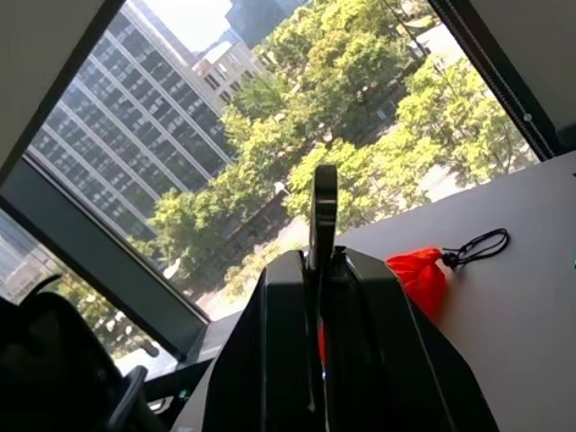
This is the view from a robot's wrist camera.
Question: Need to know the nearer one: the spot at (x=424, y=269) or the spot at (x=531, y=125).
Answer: spot at (x=424, y=269)

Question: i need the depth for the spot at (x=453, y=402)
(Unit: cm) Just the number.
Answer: 6.4

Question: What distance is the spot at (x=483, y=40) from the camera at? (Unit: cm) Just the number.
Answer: 73.3

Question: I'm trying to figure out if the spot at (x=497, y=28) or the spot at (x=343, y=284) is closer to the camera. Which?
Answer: spot at (x=343, y=284)

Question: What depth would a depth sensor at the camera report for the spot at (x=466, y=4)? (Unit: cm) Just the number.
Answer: 70.4

